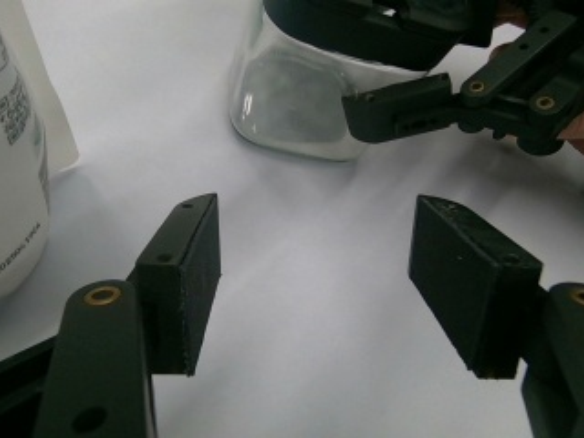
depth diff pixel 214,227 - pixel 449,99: -58mm
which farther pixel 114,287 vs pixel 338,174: Pixel 338,174
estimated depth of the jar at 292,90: 183mm
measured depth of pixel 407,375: 165mm
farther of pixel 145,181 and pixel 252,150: Pixel 252,150
